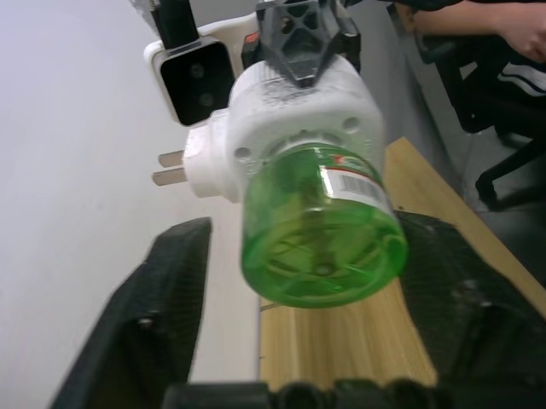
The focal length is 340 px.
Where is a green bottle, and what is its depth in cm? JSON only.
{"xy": [325, 244], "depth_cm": 8.5}
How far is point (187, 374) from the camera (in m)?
0.072
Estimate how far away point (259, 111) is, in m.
0.101
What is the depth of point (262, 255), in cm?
8.5
